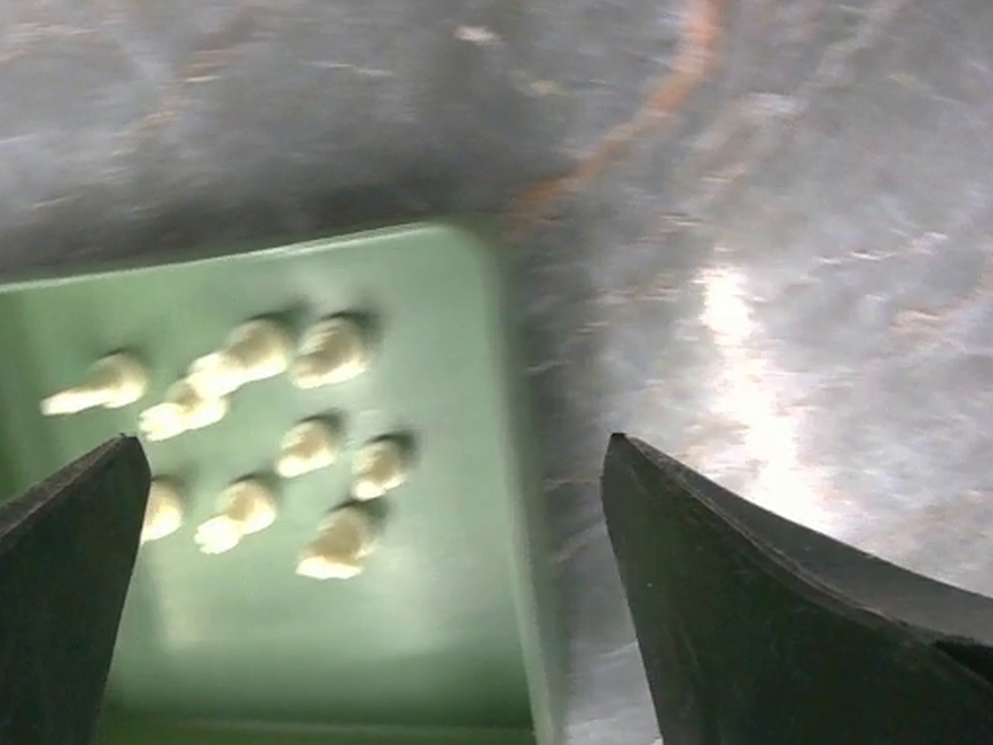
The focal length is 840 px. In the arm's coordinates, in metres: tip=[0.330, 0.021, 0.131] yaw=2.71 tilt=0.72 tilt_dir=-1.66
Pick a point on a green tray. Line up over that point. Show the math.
Green tray: at (326, 703)
Spot straight below the gripper: (483, 339)
Error right in the image ~ -0.056 m
Error up in the image ~ -0.138 m
Image right, in the arm's axes = (cos(yaw), sin(yaw)) = (cos(2.71), sin(2.71)) = (-0.908, 0.418)
Image up, in the arm's axes = (-sin(yaw), cos(yaw)) = (-0.418, -0.908)
Move = error right * image right + error up * image up = -0.056 * (-0.908, 0.418) + (-0.138) * (-0.418, -0.908) = (0.109, 0.102) m
Goal = tip + move = (0.330, 0.021) + (0.109, 0.102) = (0.439, 0.123) m
Length of the move = sqrt(0.109**2 + 0.102**2) = 0.149 m
Lined up to begin with (within 0.02 m)? 0.149 >= 0.02, so no
